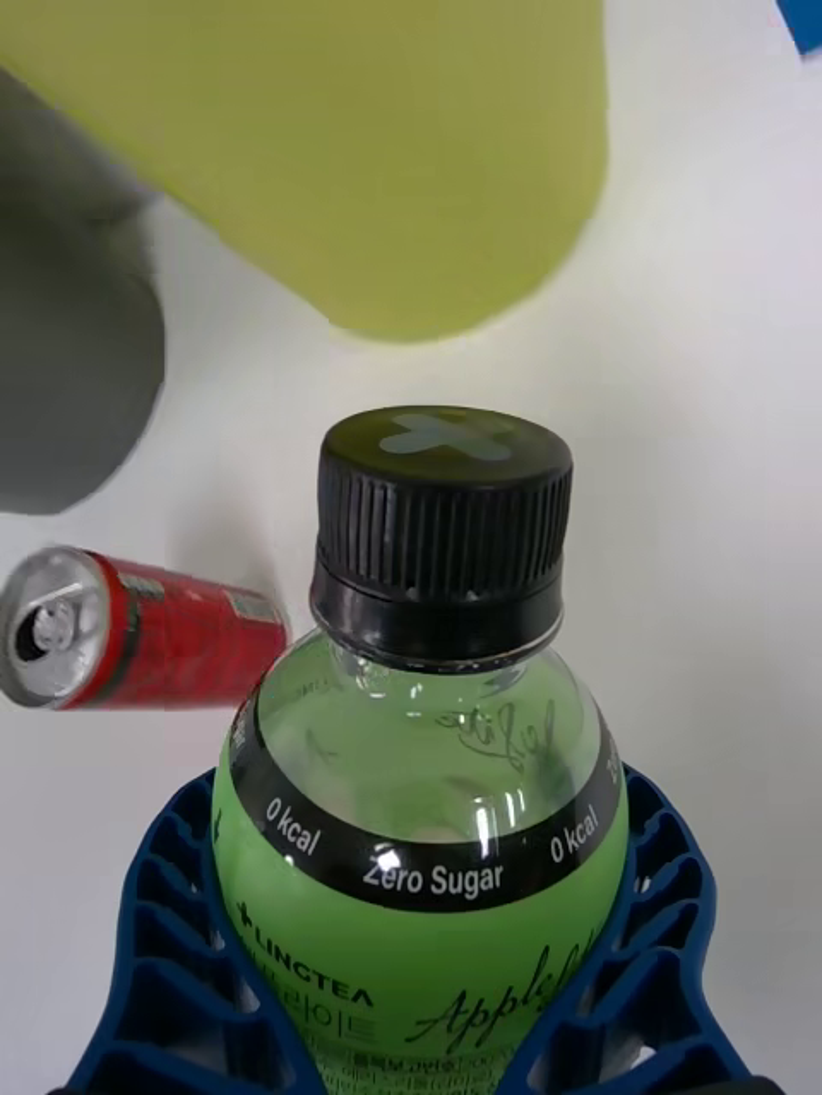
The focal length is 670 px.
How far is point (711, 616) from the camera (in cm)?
23.0
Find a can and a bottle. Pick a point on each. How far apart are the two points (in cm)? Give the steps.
Can: pixel (137, 630), depth ≈ 21.1 cm
Bottle: pixel (420, 804), depth ≈ 9.5 cm
Offset across the image ≈ 8.8 cm
Depth offset = 21.1 - 9.5 = 11.6 cm
Total distance = √(offset across the image² + depth offset²) = √(8.8² + 11.6²) = 14.6 cm
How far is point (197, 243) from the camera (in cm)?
36.8
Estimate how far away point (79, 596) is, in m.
0.21
